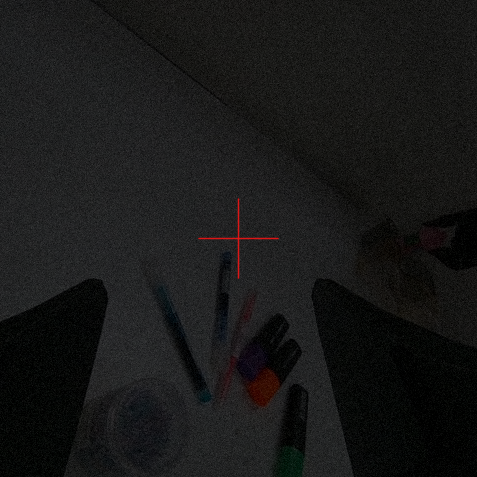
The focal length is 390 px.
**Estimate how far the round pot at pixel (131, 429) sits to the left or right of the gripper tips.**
Approximately 52 mm to the left.

